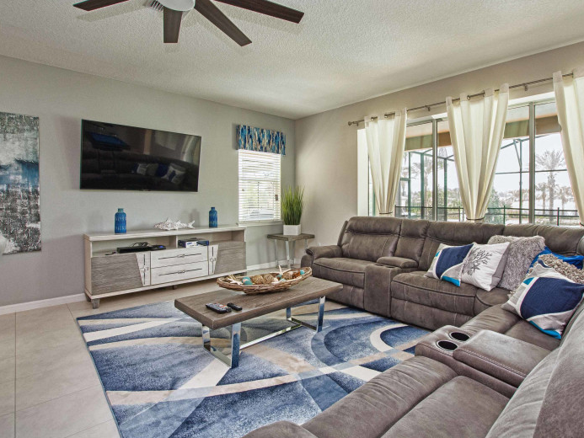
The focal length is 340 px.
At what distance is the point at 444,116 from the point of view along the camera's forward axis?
14.3 ft

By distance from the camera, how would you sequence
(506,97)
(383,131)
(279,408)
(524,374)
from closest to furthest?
1. (524,374)
2. (279,408)
3. (506,97)
4. (383,131)

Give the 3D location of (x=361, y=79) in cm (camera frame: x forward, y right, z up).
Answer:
(425, 88, 175)

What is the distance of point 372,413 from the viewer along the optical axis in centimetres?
111

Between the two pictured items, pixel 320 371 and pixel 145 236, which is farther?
pixel 145 236

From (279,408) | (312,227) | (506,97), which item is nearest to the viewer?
(279,408)

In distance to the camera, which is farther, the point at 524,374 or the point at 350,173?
the point at 350,173

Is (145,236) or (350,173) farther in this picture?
(350,173)

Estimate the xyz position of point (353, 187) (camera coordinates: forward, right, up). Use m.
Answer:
(5.30, 0.97, 0.49)

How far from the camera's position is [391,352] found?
99.9 inches

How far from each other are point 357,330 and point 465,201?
2.14m

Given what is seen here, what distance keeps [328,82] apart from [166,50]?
191cm

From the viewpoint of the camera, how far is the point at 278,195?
6102 mm

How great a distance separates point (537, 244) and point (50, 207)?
481cm

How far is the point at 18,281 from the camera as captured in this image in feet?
12.5

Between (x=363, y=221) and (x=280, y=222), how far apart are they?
85.1 inches

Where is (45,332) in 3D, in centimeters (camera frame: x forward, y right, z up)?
(315, -218, -101)

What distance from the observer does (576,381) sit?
0.46 meters

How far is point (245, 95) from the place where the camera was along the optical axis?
493 cm

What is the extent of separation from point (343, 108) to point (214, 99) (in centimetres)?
199

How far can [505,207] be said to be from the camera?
393 centimetres

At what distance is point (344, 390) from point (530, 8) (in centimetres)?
321

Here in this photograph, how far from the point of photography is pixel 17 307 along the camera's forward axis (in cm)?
378
